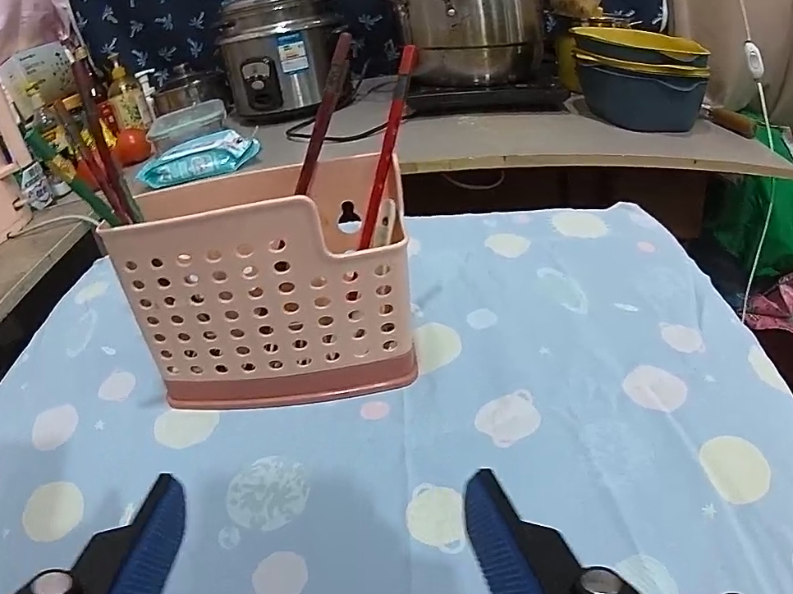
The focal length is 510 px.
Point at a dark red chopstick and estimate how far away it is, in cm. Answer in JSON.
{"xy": [410, 52], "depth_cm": 27.8}
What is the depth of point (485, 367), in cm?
34.4
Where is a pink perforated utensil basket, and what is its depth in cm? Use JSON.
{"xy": [250, 304], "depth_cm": 30.6}
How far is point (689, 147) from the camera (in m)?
0.55
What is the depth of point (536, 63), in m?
0.72
